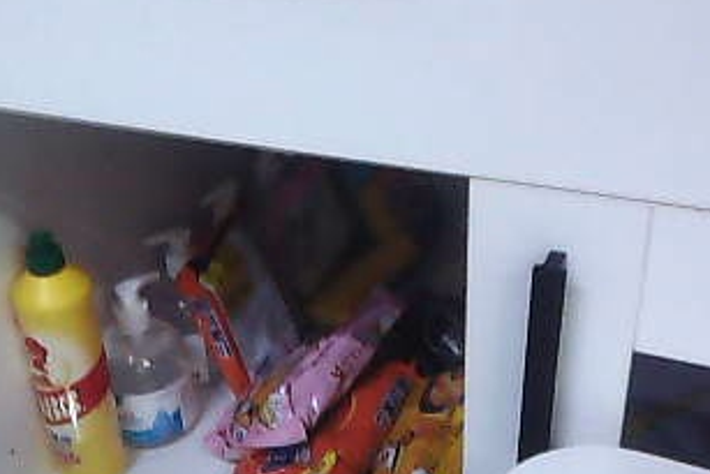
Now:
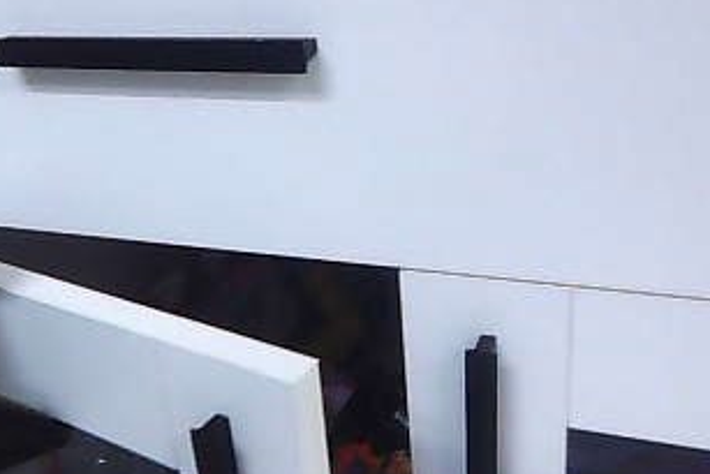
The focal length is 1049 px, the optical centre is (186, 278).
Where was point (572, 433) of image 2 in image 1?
[637, 357]
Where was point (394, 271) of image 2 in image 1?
[464, 180]
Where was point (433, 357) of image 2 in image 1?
[499, 271]
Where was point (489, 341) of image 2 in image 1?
[558, 257]
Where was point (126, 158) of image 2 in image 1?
[190, 49]
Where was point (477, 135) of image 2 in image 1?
[564, 36]
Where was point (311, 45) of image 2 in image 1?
out of view
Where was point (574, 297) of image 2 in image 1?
[652, 214]
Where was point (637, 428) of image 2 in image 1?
[704, 355]
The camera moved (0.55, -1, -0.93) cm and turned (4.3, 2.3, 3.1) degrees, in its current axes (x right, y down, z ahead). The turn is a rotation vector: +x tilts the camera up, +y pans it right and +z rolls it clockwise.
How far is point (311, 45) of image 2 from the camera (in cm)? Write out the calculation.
Same point in image 1: out of view, so can't triangulate
Depth: about 39.8 cm
